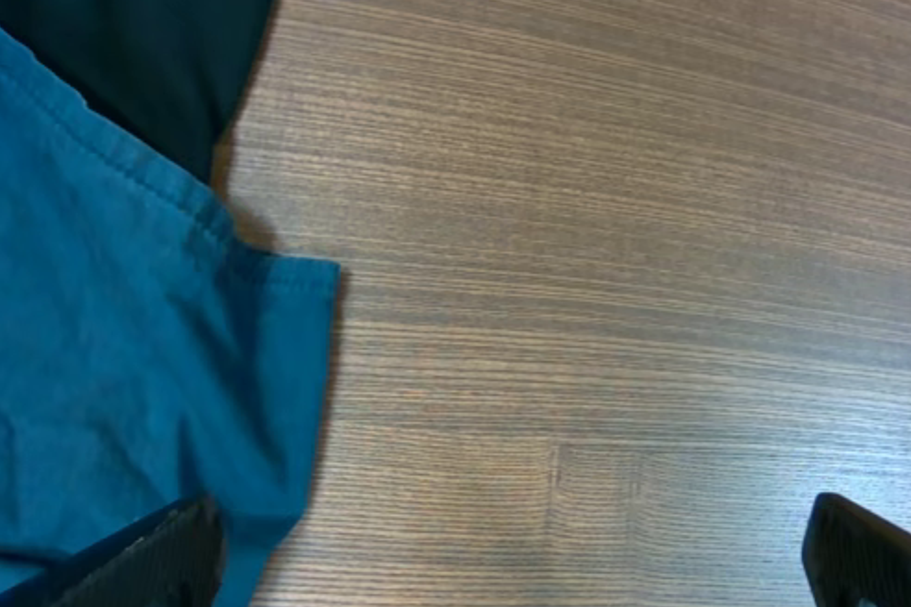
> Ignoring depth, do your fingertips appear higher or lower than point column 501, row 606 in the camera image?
higher
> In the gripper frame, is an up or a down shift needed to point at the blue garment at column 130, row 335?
down
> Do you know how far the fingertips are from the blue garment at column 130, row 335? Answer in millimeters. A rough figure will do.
181 mm
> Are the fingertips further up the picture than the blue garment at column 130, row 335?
no
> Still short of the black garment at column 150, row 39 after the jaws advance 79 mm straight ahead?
yes
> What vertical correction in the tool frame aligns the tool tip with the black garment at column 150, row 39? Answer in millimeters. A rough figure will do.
65 mm up
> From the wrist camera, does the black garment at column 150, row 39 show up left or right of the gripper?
left
